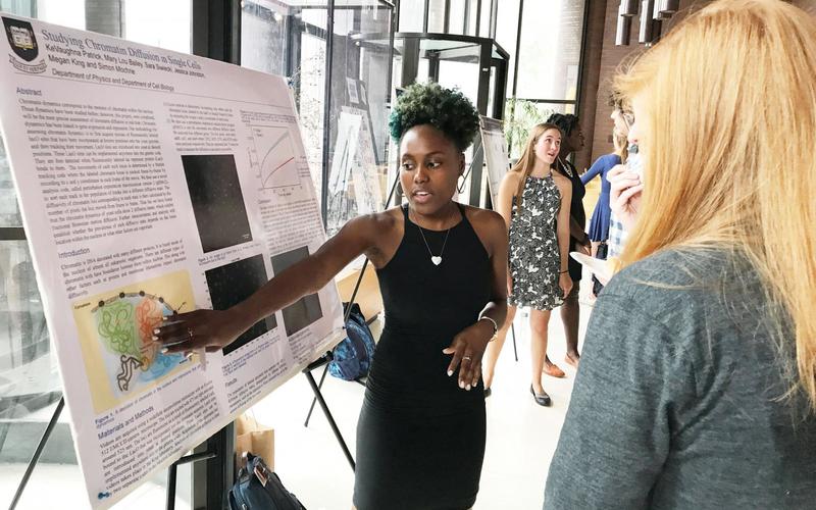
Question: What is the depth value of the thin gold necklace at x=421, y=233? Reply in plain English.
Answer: Around 2.42 m.

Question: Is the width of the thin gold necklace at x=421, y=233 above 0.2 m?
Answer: No.

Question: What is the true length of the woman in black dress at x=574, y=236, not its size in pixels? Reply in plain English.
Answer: That's around 1.64 m.

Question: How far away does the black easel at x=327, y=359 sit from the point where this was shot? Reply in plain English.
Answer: Roughly 2.68 m.

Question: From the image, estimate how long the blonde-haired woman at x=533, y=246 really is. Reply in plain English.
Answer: Roughly 1.57 m.

